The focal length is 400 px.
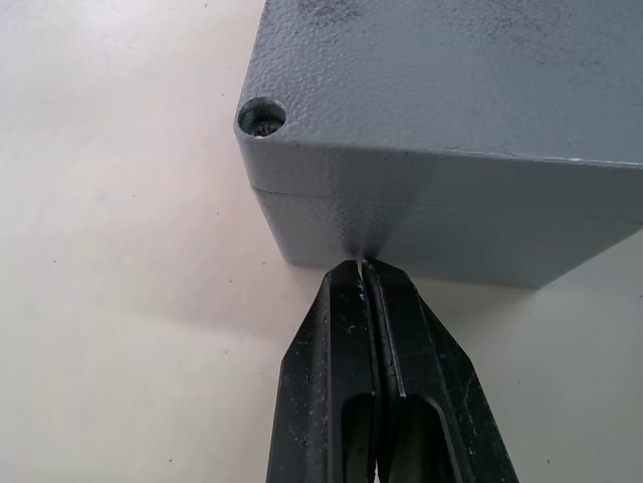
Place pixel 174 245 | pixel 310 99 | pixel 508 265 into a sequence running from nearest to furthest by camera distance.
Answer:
pixel 310 99, pixel 508 265, pixel 174 245

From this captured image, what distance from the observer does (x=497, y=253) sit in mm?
83

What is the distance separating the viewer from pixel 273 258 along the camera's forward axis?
11.2 cm

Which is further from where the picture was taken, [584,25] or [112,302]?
[112,302]

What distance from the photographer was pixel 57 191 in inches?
4.99

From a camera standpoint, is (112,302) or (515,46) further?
(112,302)

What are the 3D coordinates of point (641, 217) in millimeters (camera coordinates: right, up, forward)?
(53, 4, 65)

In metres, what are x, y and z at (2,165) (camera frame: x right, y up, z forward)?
(-0.109, 0.025, 0.132)

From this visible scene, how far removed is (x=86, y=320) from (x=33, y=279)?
0.02m

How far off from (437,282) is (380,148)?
52 mm

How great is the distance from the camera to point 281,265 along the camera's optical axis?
0.364 feet

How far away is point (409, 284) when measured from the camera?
0.239 ft

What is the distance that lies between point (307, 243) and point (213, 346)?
0.128ft

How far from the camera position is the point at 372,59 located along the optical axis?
0.213ft

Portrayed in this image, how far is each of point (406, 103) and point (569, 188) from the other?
29 mm

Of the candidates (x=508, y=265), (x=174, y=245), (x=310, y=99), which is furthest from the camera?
(x=174, y=245)

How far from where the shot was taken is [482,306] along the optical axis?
101mm

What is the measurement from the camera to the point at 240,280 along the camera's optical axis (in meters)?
0.11

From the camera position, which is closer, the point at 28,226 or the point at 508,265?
the point at 508,265

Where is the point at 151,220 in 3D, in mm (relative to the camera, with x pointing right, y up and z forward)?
(-52, 6, 120)

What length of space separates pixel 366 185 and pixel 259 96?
0.074 feet

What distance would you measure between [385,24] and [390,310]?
0.05 meters

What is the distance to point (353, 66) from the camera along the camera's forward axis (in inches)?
2.53
